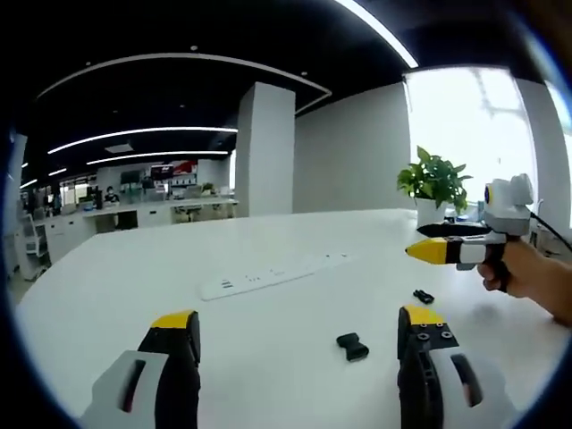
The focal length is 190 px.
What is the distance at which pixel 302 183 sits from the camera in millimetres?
3794

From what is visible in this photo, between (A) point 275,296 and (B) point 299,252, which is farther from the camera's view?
(B) point 299,252

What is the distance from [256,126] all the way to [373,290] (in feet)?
8.452

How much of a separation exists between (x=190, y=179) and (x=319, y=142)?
3.385 metres

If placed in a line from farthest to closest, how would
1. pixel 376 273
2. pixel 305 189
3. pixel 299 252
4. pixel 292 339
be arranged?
pixel 305 189 → pixel 299 252 → pixel 376 273 → pixel 292 339

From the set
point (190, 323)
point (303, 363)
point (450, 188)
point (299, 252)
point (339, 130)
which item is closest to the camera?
point (190, 323)

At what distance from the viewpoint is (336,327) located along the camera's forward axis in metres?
0.160

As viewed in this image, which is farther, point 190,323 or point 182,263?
point 182,263

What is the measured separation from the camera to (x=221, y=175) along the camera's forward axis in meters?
4.738

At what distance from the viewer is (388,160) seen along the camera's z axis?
2216mm

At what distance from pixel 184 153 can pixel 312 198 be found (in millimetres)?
3781

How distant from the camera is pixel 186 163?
432.1 centimetres

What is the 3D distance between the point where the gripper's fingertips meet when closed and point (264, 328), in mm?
65

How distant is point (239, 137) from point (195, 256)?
8.813ft

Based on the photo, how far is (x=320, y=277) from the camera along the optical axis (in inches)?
10.47

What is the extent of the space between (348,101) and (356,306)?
336.7 centimetres

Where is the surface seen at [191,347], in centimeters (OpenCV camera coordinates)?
(-4.8, 5.8, 6.5)

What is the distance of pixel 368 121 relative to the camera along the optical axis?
93.67 inches

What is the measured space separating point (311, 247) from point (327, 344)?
0.895 ft

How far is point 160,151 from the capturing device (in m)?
3.952

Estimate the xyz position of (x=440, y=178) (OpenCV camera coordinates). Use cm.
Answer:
(58.1, -17.8, 57.2)

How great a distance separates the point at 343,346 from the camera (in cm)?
13.1

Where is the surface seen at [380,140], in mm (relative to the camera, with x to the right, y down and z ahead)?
(1209, -1154, 2278)

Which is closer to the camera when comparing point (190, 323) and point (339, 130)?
point (190, 323)

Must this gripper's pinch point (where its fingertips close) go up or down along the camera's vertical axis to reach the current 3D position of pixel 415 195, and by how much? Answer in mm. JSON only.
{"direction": "up", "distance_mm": 172}

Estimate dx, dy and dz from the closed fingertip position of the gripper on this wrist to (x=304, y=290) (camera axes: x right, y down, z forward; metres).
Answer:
(0.016, 0.035, 0.105)

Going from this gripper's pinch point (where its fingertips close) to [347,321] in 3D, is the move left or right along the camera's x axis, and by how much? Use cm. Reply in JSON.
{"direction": "right", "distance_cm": 5.6}
